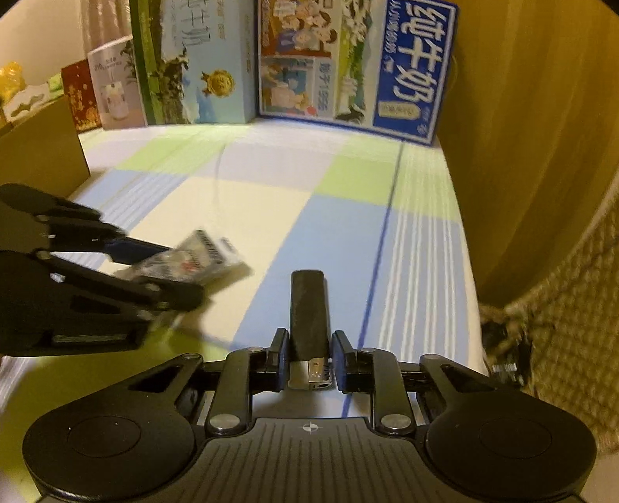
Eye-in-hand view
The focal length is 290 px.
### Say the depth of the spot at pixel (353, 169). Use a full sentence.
Along the camera's viewing axis, the spot at pixel (353, 169) is 0.327 m out.

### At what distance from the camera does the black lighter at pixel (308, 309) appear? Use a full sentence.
The black lighter at pixel (308, 309) sits 0.158 m from the camera.

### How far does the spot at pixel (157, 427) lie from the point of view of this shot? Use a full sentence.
The camera depth at the spot at pixel (157, 427) is 0.048 m.

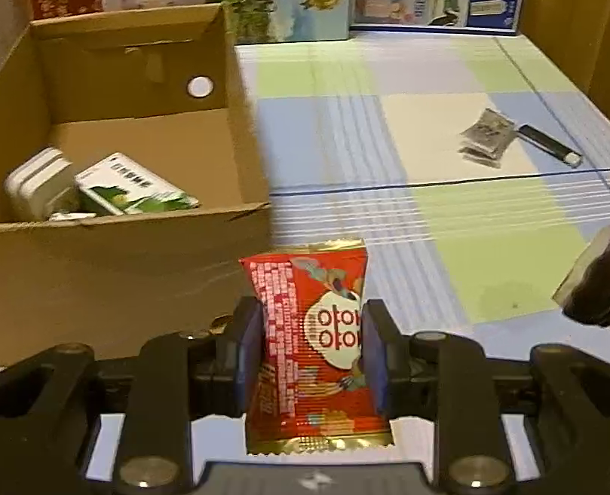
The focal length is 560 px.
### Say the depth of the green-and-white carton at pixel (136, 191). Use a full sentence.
Along the camera's viewing axis, the green-and-white carton at pixel (136, 191) is 0.468 m out.

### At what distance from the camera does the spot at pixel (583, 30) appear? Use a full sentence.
The spot at pixel (583, 30) sits 0.954 m from the camera.

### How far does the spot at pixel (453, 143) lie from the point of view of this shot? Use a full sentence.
The camera depth at the spot at pixel (453, 143) is 0.600 m.

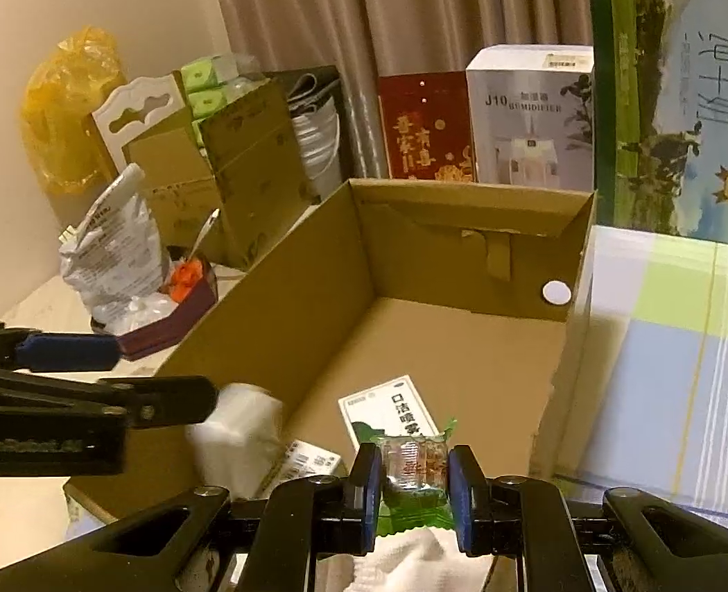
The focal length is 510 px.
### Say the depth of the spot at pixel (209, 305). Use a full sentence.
Along the camera's viewing axis, the spot at pixel (209, 305) is 1.093 m out.

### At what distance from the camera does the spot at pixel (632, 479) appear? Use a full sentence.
The spot at pixel (632, 479) sits 0.300 m from the camera.

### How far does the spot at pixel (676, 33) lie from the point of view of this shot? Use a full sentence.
The camera depth at the spot at pixel (676, 33) is 0.371 m.

